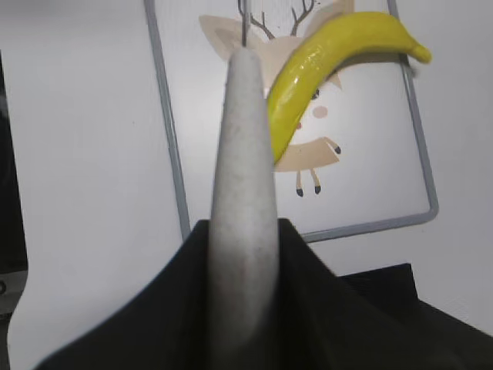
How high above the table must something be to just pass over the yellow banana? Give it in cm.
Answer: Around 3.4 centimeters.
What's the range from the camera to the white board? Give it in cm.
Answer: Around 33.0 centimeters.
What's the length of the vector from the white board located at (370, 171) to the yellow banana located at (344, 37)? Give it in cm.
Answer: Around 11.4 centimeters.
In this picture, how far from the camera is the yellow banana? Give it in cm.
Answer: Around 30.8 centimeters.
